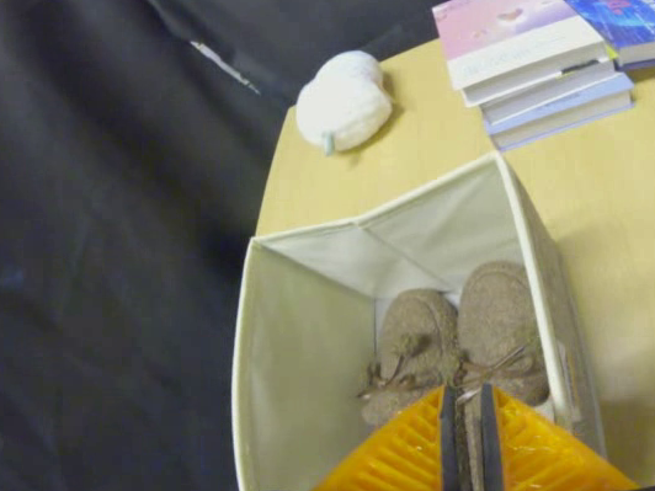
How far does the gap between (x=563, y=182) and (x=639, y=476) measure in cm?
31.4

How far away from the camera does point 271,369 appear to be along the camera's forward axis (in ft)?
0.891

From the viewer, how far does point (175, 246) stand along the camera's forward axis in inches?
25.67

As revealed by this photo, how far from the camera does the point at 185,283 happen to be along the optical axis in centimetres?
65.2

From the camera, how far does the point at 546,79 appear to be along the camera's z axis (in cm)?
30.9

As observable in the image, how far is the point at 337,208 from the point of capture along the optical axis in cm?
52.7

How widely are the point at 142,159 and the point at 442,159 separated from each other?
1.623 ft

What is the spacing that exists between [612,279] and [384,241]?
0.626ft

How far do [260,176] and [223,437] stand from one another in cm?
55.9

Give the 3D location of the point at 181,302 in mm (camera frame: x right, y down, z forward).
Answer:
(-248, 102, 637)

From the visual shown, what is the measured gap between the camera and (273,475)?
229 mm

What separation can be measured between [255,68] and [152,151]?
1.049 feet

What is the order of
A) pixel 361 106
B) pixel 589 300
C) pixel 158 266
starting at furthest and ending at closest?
pixel 158 266 → pixel 361 106 → pixel 589 300

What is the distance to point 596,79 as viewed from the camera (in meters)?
0.300

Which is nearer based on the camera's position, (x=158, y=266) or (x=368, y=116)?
(x=368, y=116)

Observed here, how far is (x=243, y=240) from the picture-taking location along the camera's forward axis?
757 mm

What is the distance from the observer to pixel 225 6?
658mm

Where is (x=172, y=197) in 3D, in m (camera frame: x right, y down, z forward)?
(-0.276, -0.091, 0.667)

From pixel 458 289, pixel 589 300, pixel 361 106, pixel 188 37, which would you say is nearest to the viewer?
pixel 589 300

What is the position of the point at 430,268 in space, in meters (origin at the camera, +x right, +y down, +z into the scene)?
(0.078, 0.021, 0.301)

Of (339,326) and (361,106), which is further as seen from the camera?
(361,106)

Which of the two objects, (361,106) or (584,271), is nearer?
(584,271)

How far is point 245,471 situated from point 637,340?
0.303m
